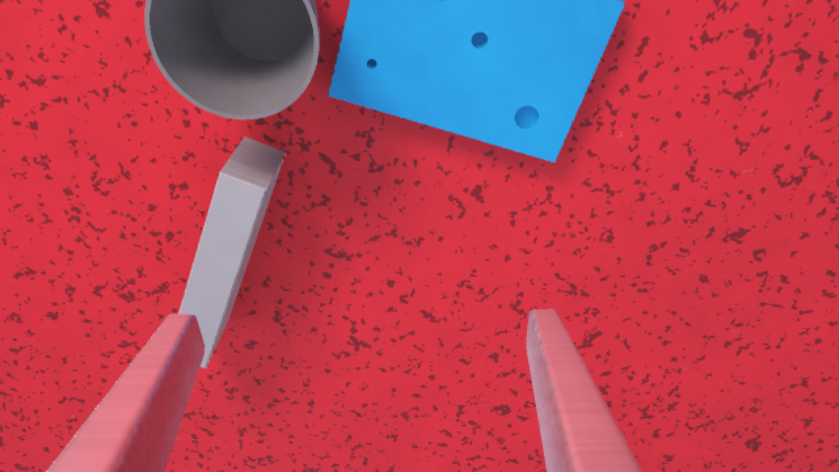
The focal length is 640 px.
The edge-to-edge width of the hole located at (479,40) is 0.3 inches.
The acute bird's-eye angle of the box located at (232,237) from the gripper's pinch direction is 66 degrees.
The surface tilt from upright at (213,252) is 90 degrees.
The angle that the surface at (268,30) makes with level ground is 0 degrees.
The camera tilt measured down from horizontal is 60 degrees.
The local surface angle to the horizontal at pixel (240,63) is 79 degrees.
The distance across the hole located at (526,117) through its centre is 0.5 inches.
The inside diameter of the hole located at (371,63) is 0.2 inches.
